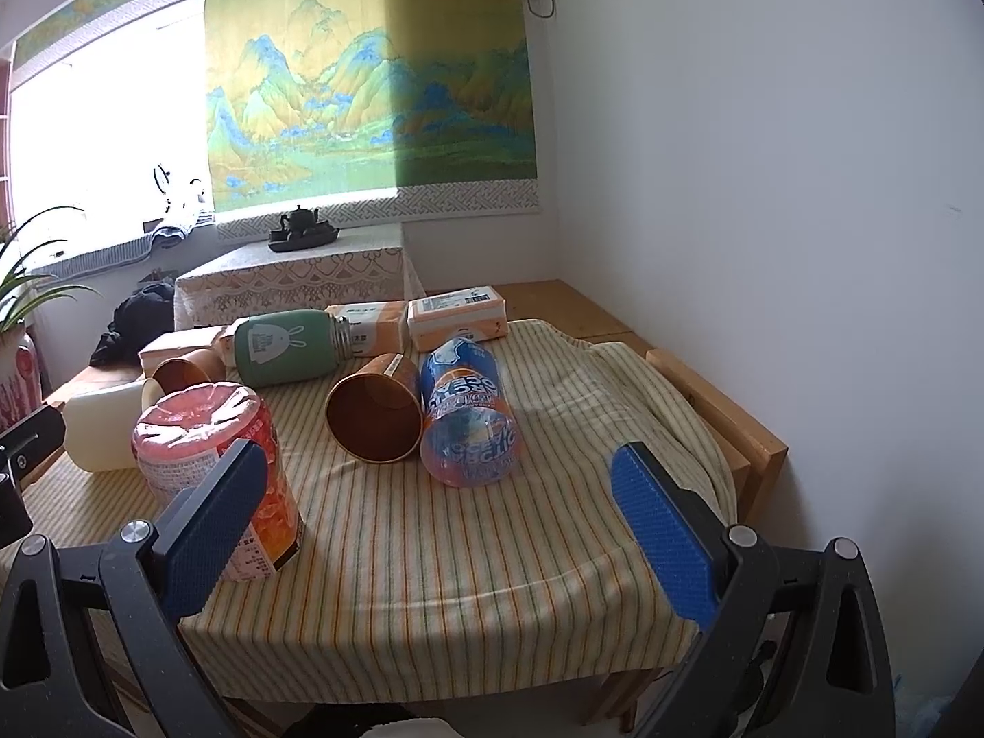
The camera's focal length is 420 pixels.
- Looking at the picture, what's the actual width of the green bottle? Reply in plain English.
- The green bottle: about 7.4 cm.
- In this picture, how far from the camera is the brown paper cup at pixel column 372, row 411? Reply in plain English.
- It's 32.4 cm away.
- From the camera, how far is the green bottle? Reply in plain English.
- Around 41.2 cm.
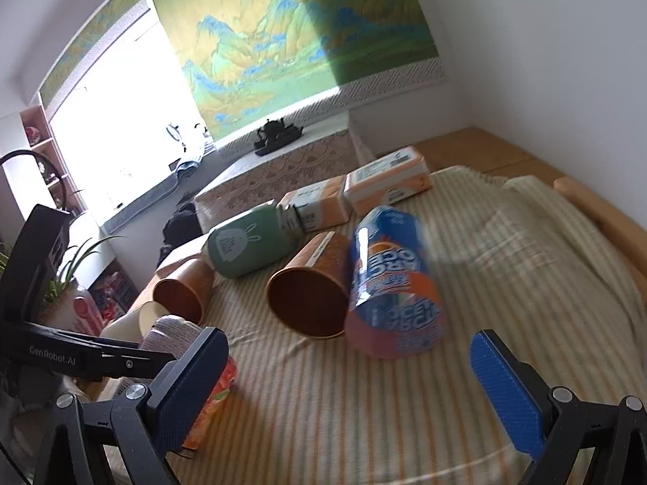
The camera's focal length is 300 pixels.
- In this picture, how far from the camera is the green bottle? Reply in plain English.
- It's 35.1 cm away.
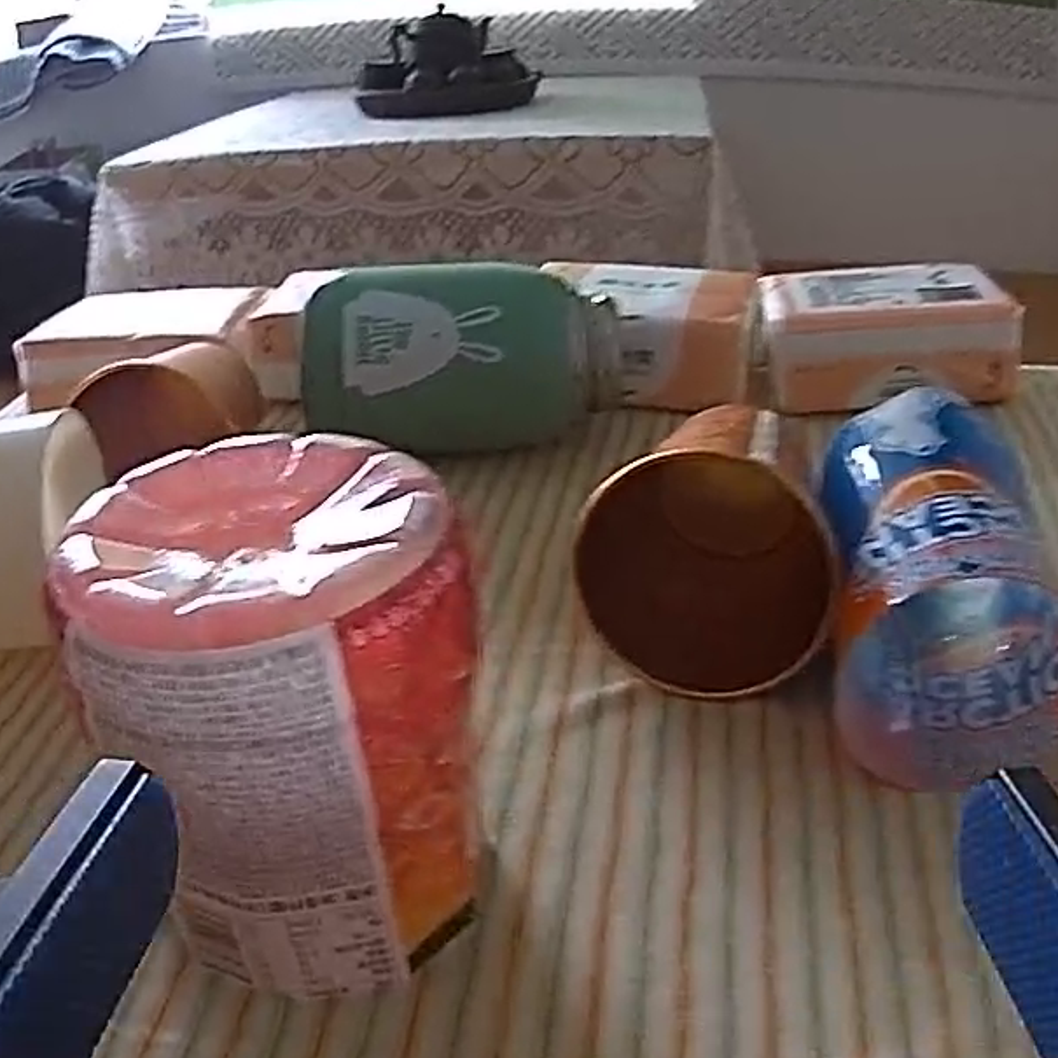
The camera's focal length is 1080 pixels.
- In this picture, how far from the camera is the green bottle? Reply in plain English.
- It's 40.6 cm away.
